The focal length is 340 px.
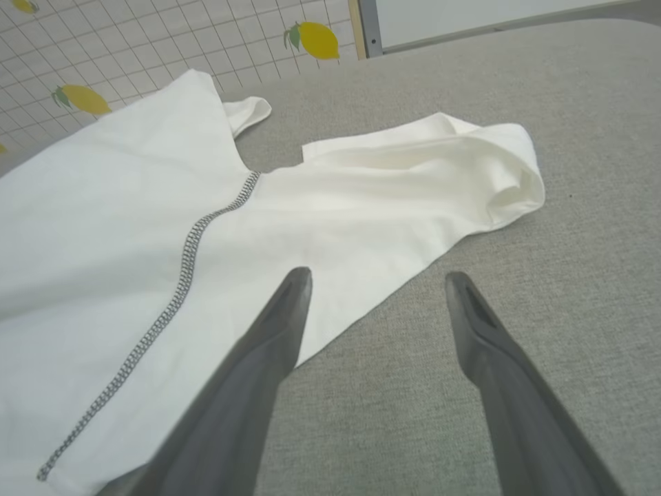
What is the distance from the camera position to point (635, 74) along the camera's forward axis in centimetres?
24.7

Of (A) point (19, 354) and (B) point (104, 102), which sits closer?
(A) point (19, 354)

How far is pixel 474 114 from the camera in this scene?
25.0 cm

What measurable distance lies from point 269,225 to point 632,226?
0.206m

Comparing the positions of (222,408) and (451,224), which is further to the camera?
(451,224)

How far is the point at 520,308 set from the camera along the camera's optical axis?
160mm

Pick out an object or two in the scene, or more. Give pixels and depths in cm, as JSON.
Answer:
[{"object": "gridded fence", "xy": [63, 56], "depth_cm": 79.6}, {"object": "garment", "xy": [98, 228], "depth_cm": 23.4}]

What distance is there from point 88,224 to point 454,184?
0.774 ft

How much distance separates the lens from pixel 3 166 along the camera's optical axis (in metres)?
0.385

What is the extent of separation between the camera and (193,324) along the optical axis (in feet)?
0.641

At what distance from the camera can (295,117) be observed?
0.989 feet

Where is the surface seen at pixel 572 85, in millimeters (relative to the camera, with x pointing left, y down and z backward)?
(-196, -132, -252)

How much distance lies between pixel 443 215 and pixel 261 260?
0.108m

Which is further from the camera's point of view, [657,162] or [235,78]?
[235,78]

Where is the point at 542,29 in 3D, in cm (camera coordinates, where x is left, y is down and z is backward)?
(-21.7, -22.4, -31.9)

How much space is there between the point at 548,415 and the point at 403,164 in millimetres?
172

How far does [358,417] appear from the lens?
0.150 m

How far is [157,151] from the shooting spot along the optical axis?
277mm
